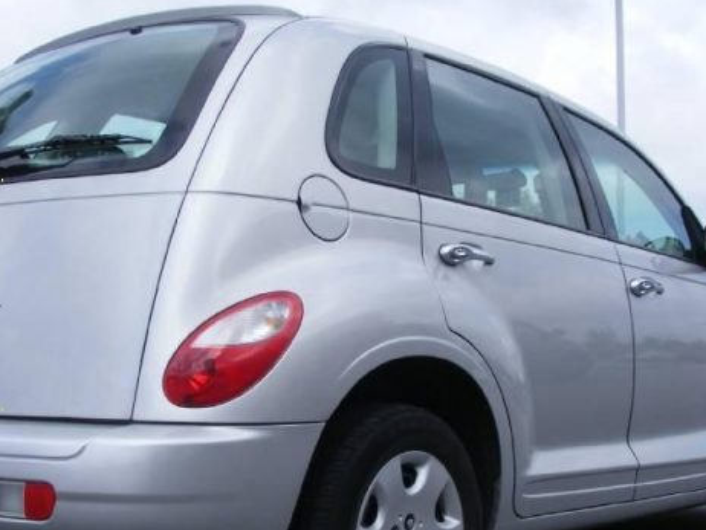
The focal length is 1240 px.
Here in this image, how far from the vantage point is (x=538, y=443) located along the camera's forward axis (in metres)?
3.71

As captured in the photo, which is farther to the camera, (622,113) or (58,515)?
(622,113)

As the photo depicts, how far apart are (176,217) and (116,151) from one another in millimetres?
320

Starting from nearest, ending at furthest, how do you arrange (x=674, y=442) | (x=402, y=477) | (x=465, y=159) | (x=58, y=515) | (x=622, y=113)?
(x=58, y=515) < (x=402, y=477) < (x=465, y=159) < (x=674, y=442) < (x=622, y=113)

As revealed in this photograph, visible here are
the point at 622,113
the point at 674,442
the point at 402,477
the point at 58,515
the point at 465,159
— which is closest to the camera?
the point at 58,515

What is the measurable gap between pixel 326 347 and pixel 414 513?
55 cm

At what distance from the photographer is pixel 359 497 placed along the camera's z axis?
2.97 m

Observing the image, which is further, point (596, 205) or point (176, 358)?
point (596, 205)

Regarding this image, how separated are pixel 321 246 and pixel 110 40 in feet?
3.37

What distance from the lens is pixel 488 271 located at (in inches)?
141

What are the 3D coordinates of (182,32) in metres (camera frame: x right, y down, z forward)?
(-0.48, -0.65, 3.48)

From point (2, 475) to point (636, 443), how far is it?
2316 mm

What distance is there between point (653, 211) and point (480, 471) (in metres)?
1.72

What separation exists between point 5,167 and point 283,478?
1.18 m

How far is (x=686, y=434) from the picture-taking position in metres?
4.57

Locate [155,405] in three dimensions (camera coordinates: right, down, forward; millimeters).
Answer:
(-444, 315, 2752)

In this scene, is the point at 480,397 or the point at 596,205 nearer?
the point at 480,397

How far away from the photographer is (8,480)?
2717 mm

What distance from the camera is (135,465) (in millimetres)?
2654

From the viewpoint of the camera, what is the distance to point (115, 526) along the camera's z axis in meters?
2.67

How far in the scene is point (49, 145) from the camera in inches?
128

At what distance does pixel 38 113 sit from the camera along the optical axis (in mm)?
3436

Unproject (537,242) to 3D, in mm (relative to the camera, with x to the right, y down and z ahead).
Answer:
(569, -70, 3874)
